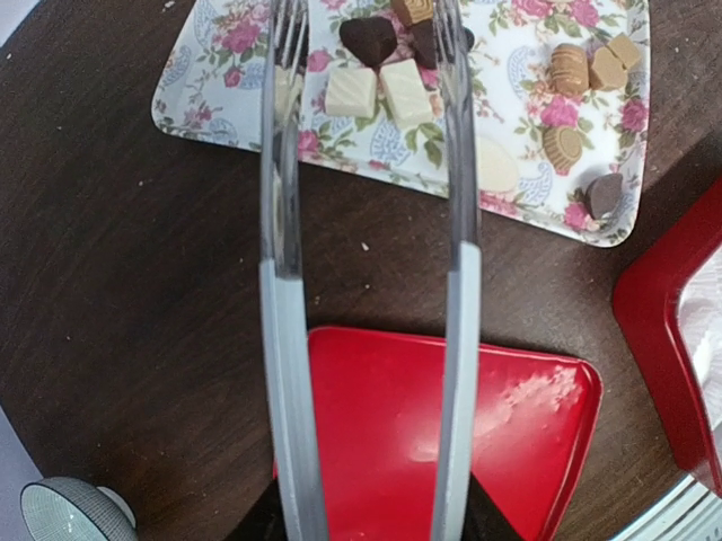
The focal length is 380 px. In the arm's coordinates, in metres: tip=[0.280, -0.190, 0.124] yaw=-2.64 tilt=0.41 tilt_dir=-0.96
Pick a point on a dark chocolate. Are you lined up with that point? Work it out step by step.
Dark chocolate: at (369, 36)
Where the gripper would land: (385, 374)
Gap right in the picture ≈ -0.007 m
Gap up in the picture ≈ 0.183 m
Picture right, in the arm's axes = (cos(yaw), sin(yaw)) = (cos(-2.64), sin(-2.64)) = (-0.877, -0.481)
Picture up, in the arm's axes = (-sin(yaw), cos(yaw)) = (0.481, -0.877)
Move = gap right × picture right + gap up × picture up = -0.007 × (-0.877, -0.481) + 0.183 × (0.481, -0.877) = (0.094, -0.157) m
New position = tip + move = (0.280, -0.190) + (0.094, -0.157) = (0.374, -0.347) m
Length of the move = √(0.094² + (-0.157)²) = 0.183 m
Lined up (within 0.02 m)? 0.183 ≥ 0.02, so no
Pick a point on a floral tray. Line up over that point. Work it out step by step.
Floral tray: at (207, 100)
Where the gripper would land: (385, 374)
Gap right in the picture ≈ -0.109 m
Gap up in the picture ≈ 0.163 m
Picture right, in the arm's axes = (cos(yaw), sin(yaw)) = (cos(-2.64), sin(-2.64)) = (-0.877, -0.481)
Picture up, in the arm's axes = (-sin(yaw), cos(yaw)) = (0.481, -0.877)
Move = gap right × picture right + gap up × picture up = -0.109 × (-0.877, -0.481) + 0.163 × (0.481, -0.877) = (0.174, -0.091) m
New position = tip + move = (0.280, -0.190) + (0.174, -0.091) = (0.454, -0.281) m
Length of the move = √(0.174² + (-0.091)²) = 0.196 m
Already lined up (within 0.02 m)? 0.196 ≥ 0.02, so no
